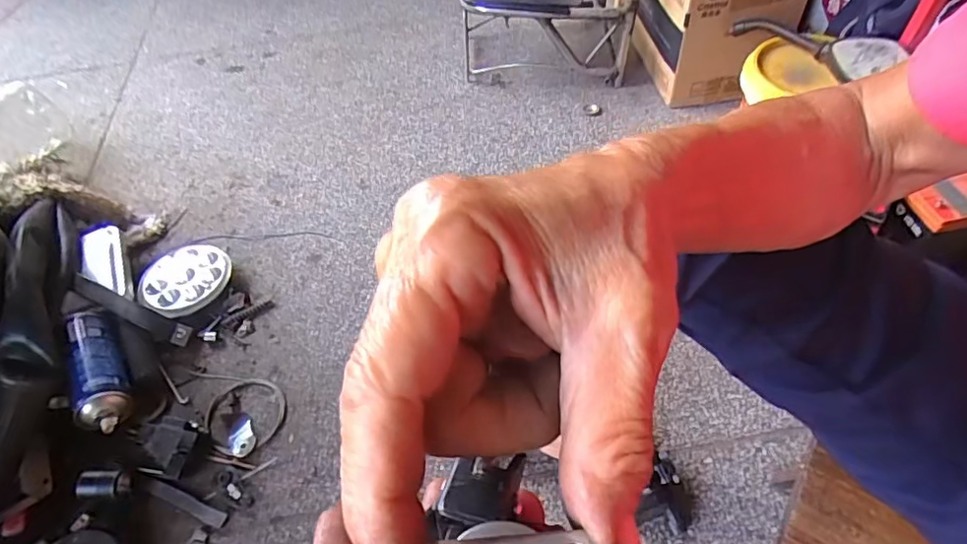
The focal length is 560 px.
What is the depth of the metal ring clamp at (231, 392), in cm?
73.4
